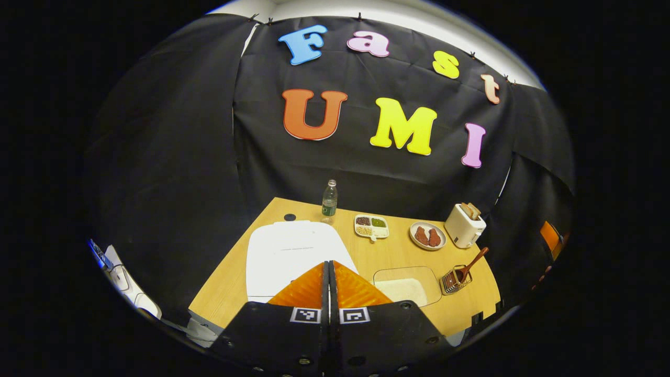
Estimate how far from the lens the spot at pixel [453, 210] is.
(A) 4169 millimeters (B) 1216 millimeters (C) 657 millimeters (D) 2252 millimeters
C
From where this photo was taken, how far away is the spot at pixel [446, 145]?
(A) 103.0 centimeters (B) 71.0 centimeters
B
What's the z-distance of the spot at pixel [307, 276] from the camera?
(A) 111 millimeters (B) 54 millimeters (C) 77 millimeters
A
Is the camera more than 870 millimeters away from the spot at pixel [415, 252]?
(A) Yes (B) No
B
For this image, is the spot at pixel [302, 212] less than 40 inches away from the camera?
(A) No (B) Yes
B
